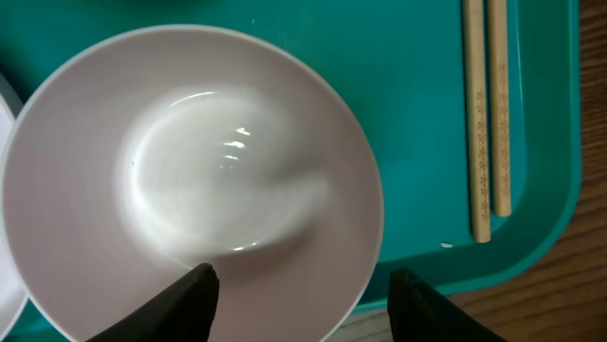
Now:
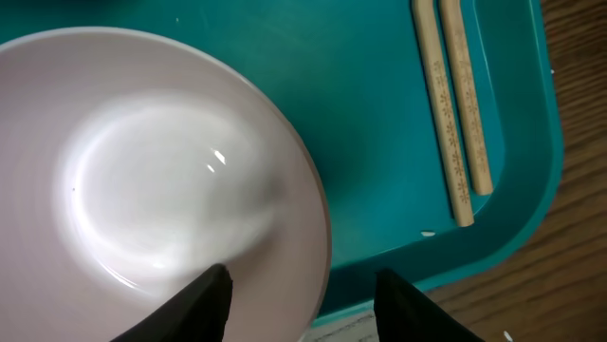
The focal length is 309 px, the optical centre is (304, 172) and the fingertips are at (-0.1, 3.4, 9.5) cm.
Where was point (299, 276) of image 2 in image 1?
[336, 268]
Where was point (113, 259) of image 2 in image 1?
[158, 231]
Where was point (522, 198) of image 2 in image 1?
[536, 224]
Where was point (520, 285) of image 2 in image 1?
[520, 302]
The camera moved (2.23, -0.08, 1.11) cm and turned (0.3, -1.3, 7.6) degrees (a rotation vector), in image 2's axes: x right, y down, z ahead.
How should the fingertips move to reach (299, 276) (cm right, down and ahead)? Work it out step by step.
Same point in image 1: (336, 268)
Lens distortion: small
Corrected for the turn = (336, 268) rotated by (-0.3, 1.3, -7.6) degrees = (356, 265)
Shift in x = 356 - 299 = 57 px
Pixels from centre = 356 - 304 = 52 px
Depth = (focal length × move right - pixels from centre × move ahead) / shift = (309 × 2.23 - 52 × 1.11) / 57 = (689.07 - 57.72) / 57 = 631.35 / 57 = 11.1 cm
Right of the camera = (x - centre x) × depth / focal length = (299 - 304) × 11.1 / 309 = -0.2 cm
Down from the camera = (y - centre y) × depth / focal length = (276 - 172) × 11.1 / 309 = 3.7 cm
Offset = (right, down, depth) - fingertips = (-0.2, 3.7, 11.1) - (-0.1, 3.4, 9.5) = (-0.1, 0.3, 1.6) cm
Would closing now pinch that exact spot? maybe
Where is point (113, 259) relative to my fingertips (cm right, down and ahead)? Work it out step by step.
Same point in image 1: (158, 231)
Lens distortion: small
Corrected for the turn = (158, 231) rotated by (-0.3, 1.3, -7.6) degrees = (175, 250)
Shift in x = 175 - 113 = 62 px
Pixels from centre = 175 - 304 = -129 px
Depth = (focal length × move right - pixels from centre × move ahead) / shift = (309 × 2.23 - (-129) × 1.11) / 62 = (689.07 - (-143.19)) / 62 = 832.26 / 62 = 13.4 cm
Right of the camera = (x - centre x) × depth / focal length = (113 - 304) × 13.4 / 309 = -8.3 cm
Down from the camera = (y - centre y) × depth / focal length = (259 - 172) × 13.4 / 309 = 3.8 cm
Offset = (right, down, depth) - fingertips = (-8.3, 3.8, 13.4) - (-0.1, 3.4, 9.5) = (-8.2, 0.4, 3.9) cm
Would closing now pinch that exact spot? no
